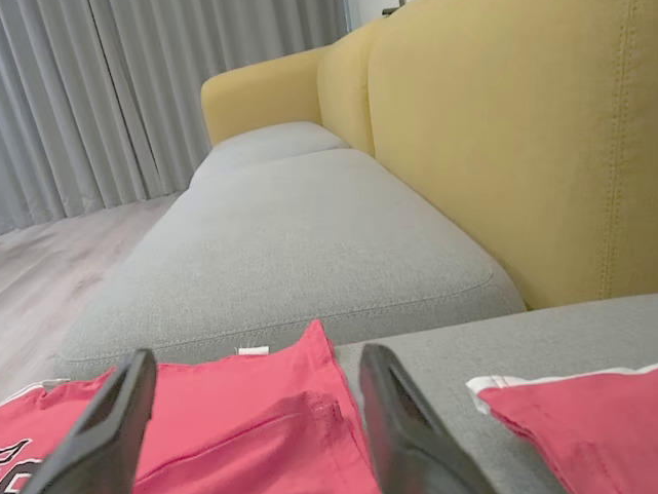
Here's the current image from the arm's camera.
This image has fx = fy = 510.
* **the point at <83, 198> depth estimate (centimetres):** 346.6
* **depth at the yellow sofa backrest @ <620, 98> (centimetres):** 49.0
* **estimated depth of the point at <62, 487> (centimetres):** 6.5
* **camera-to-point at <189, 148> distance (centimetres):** 348.1
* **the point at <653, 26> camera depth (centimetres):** 46.8
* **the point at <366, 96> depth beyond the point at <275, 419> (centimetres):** 132.4
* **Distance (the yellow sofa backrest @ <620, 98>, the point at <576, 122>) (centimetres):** 4.4
